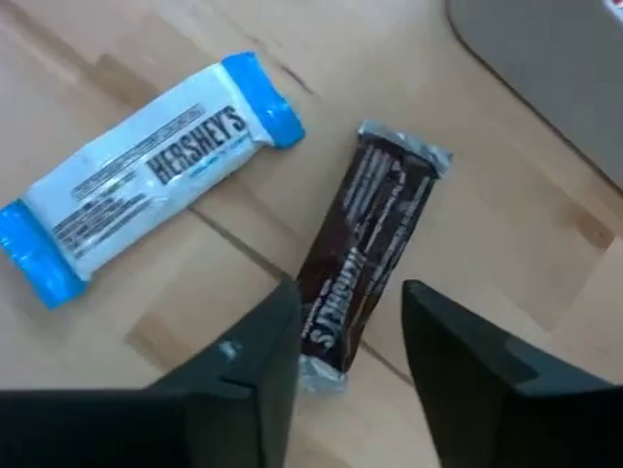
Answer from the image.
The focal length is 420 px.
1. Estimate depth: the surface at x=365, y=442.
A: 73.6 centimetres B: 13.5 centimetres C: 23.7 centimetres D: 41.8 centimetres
B
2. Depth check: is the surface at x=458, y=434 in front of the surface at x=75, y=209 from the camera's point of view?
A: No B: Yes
B
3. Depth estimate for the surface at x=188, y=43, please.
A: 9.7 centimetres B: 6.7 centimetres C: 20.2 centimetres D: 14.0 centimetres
D
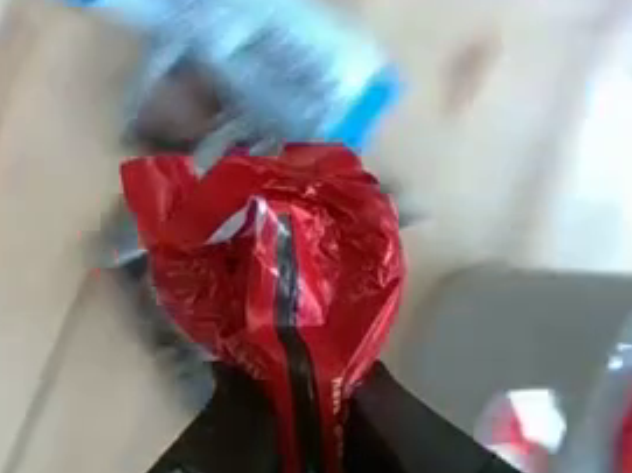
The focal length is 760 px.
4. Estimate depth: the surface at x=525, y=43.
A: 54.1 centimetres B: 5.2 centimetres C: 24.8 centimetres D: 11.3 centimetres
C
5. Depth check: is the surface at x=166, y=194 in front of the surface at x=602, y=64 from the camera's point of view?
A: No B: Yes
B
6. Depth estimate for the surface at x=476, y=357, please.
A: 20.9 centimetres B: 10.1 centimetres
A
